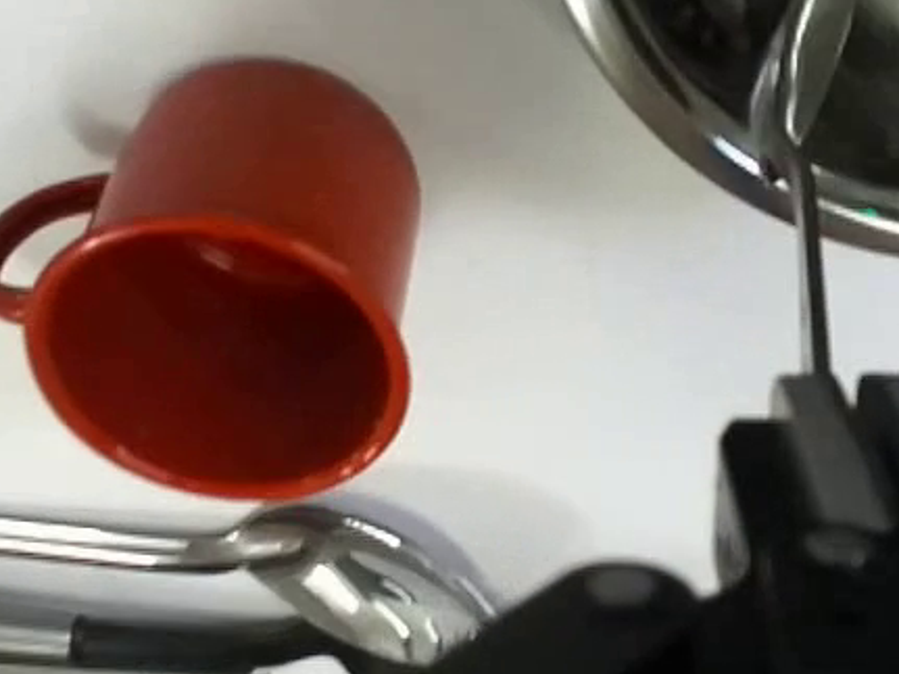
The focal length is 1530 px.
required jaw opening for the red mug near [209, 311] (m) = 0.107
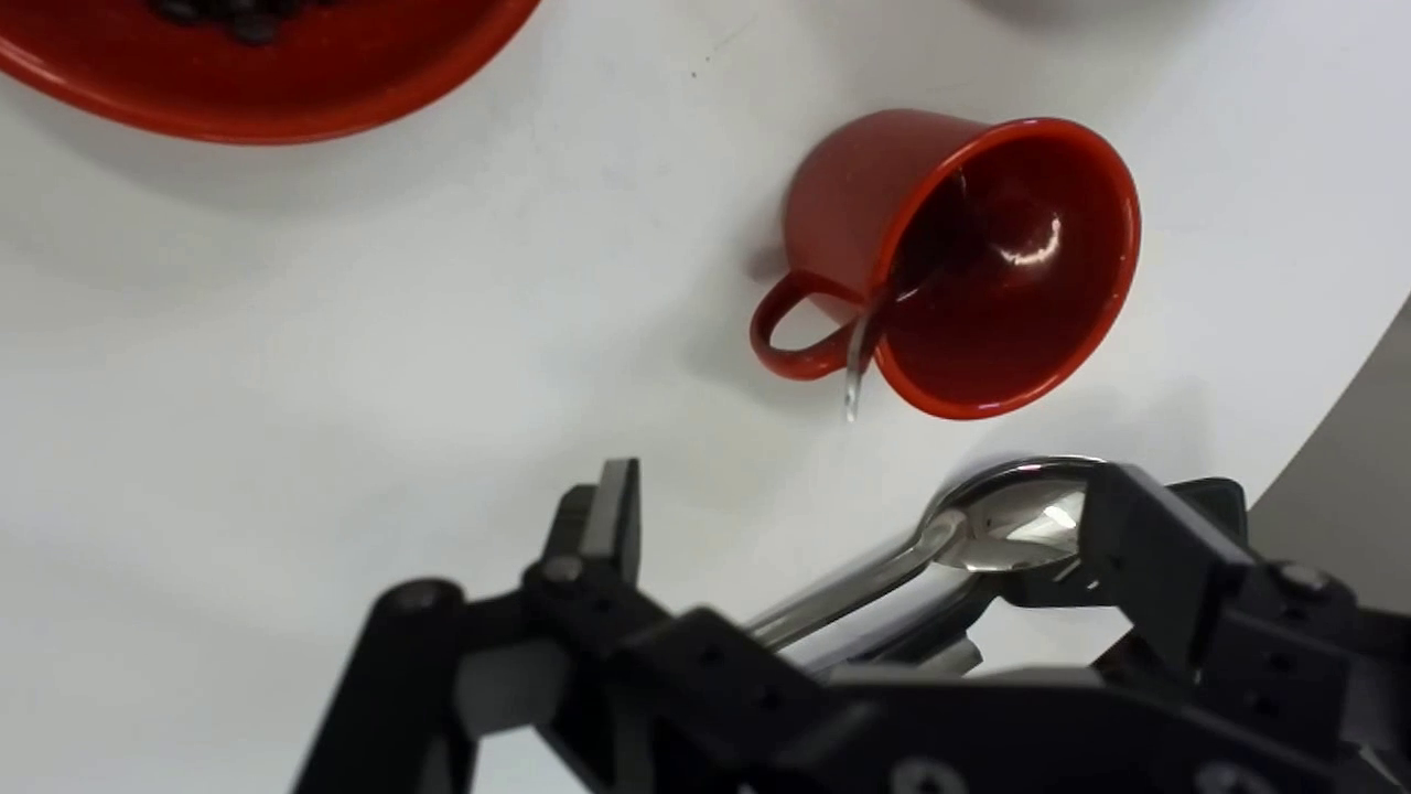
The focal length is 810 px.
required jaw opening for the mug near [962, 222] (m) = 0.113
